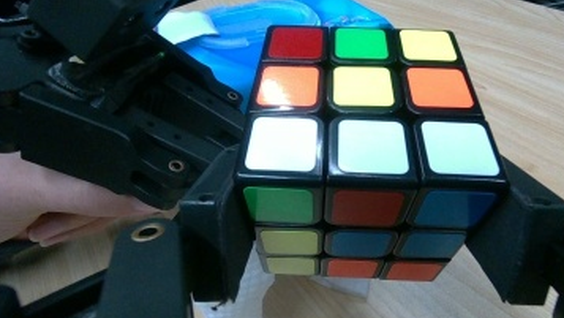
**Do you know how wide the scrambled puzzle cube seen at (372, 177) is? (in centimetres) Roughly is fine.**
Measured across, the scrambled puzzle cube seen at (372, 177) comes to 6 centimetres.

**Along the viewing direction, how far away is the scrambled puzzle cube seen at (372, 177)? (in centimetres) Roughly is fine.**
The scrambled puzzle cube seen at (372, 177) has a depth from the camera of 7 centimetres.

